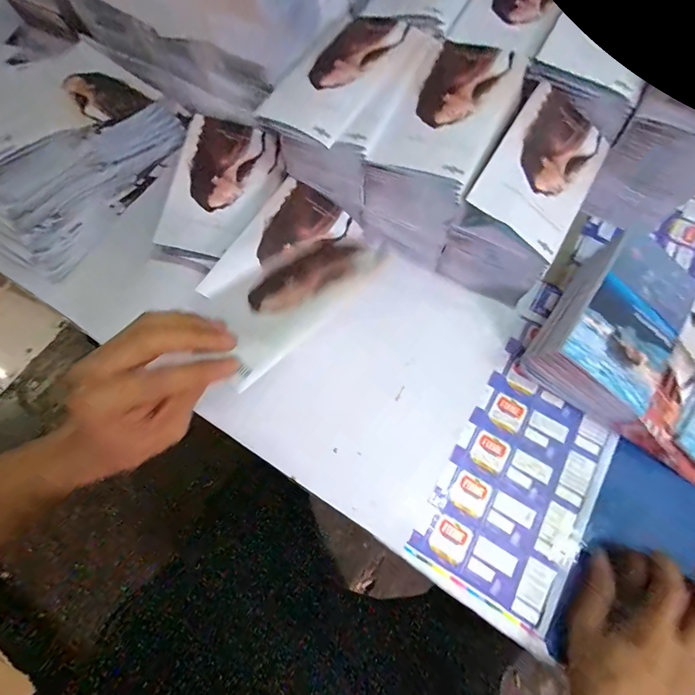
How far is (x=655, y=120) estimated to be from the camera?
36.9 centimetres

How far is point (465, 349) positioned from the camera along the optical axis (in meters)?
0.42

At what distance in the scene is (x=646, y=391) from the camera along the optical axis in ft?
1.13

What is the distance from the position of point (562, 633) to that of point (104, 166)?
0.71 metres

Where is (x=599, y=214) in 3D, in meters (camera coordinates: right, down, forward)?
(0.334, -0.177, 0.486)

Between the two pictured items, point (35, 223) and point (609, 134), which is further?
point (35, 223)

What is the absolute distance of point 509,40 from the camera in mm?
402

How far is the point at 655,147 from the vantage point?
37.7 centimetres

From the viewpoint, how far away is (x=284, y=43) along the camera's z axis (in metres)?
0.40

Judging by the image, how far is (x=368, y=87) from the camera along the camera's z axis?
37.5cm

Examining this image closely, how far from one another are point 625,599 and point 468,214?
0.37 m

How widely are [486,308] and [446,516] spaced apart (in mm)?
242

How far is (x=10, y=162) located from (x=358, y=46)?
391 mm

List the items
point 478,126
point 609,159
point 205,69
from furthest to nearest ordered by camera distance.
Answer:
point 205,69 → point 609,159 → point 478,126

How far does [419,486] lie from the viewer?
1.248 feet

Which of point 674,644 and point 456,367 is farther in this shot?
point 456,367

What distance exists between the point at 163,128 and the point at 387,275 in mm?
378

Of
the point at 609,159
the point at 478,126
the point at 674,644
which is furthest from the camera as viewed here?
the point at 609,159

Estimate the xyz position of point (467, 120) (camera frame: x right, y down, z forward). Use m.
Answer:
(0.118, -0.222, 0.359)

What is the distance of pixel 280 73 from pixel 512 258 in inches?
13.22

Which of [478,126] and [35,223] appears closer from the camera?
[478,126]

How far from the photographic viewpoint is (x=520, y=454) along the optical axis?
0.39 meters

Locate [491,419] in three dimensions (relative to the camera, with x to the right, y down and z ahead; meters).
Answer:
(0.158, 0.079, 0.402)
